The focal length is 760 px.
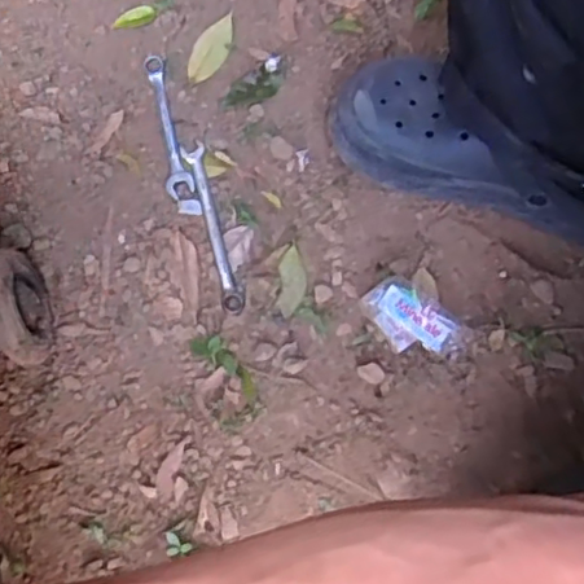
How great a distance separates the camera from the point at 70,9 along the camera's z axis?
71.9 cm

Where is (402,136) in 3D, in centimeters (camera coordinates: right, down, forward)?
(8.8, -12.8, 62.3)

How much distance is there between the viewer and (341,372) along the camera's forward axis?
2.106 feet

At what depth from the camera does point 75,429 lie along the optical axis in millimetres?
618

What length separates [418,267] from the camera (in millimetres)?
664

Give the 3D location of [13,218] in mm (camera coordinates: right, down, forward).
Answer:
(-254, -68, 667)

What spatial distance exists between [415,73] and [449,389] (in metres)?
0.263

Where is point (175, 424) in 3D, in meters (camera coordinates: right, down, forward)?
(-0.097, 0.106, 0.624)

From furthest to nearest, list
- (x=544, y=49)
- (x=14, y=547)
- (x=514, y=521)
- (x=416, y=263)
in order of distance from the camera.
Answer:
(x=416, y=263) > (x=14, y=547) > (x=544, y=49) > (x=514, y=521)

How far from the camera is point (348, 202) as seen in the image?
26.79 inches

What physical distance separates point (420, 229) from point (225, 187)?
0.575 ft

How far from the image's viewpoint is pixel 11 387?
629 millimetres

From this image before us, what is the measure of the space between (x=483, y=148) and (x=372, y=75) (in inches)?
4.29

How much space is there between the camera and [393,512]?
12.60 inches

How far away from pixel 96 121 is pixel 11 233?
5.22 inches

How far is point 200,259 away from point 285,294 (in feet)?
0.265

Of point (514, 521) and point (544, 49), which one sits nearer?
point (514, 521)

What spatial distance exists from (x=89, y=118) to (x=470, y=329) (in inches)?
15.32

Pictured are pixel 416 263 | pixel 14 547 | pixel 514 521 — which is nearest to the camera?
pixel 514 521

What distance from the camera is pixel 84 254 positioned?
0.660 meters

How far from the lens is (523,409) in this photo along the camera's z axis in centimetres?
63.8

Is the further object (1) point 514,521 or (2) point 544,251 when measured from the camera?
(2) point 544,251
